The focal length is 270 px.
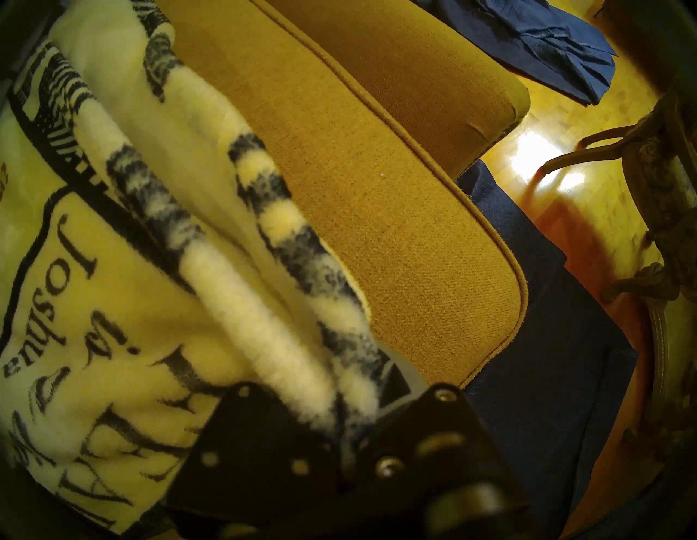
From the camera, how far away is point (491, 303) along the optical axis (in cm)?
20.0

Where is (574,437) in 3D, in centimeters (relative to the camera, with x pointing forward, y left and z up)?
(78.0, -86.7, -64.1)

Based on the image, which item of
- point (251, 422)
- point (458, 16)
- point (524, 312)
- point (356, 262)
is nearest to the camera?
point (251, 422)

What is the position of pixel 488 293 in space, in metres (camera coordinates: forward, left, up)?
(0.200, -0.114, -0.020)

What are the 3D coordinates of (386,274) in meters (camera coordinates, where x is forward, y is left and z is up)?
(0.177, -0.029, -0.005)

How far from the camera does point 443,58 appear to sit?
25.1cm

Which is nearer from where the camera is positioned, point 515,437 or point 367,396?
point 367,396

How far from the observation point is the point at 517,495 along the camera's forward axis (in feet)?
0.138

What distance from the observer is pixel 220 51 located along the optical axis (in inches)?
7.54

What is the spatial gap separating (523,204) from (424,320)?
1.023m

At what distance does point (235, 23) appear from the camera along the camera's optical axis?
0.666 ft

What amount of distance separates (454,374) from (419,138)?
242 millimetres

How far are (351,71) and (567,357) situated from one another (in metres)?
1.107

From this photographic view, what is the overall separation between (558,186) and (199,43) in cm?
128.6

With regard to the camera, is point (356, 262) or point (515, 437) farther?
point (515, 437)

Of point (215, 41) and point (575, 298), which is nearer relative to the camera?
point (215, 41)

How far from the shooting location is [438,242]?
19.3cm

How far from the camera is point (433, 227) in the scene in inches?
7.64

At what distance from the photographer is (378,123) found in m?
0.207

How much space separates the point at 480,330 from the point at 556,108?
4.854 feet

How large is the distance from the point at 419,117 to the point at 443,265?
0.183m

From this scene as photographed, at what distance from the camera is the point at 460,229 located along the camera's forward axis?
201mm

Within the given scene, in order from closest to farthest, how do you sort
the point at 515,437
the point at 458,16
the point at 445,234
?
the point at 445,234 < the point at 515,437 < the point at 458,16
